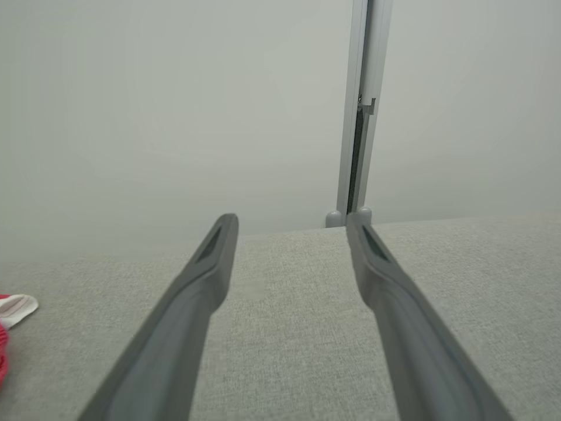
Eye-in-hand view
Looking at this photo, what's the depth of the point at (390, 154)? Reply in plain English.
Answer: The estimated depth of the point at (390, 154) from the camera is 66.6 centimetres.
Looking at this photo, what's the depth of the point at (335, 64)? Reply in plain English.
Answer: The estimated depth of the point at (335, 64) from the camera is 55.7 centimetres.
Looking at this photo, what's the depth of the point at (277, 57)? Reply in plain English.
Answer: The estimated depth of the point at (277, 57) from the camera is 53.8 centimetres.
